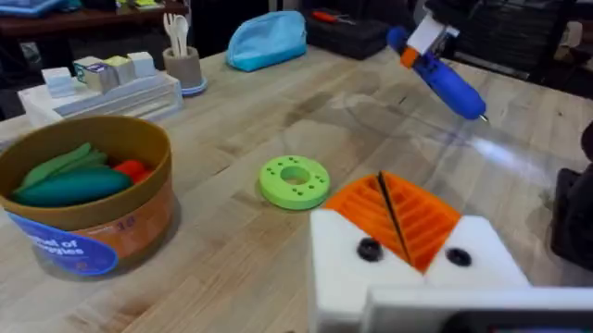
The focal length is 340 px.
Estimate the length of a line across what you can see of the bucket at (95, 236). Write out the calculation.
Physical size ≈ 15.2 cm
Edge pixels: (81, 119), (92, 274)
Size in the image = sqrt((92 - 81)^2 + (274 - 119)^2) = 155 px
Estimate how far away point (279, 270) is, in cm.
33.2
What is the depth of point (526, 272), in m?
0.358
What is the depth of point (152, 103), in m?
0.529
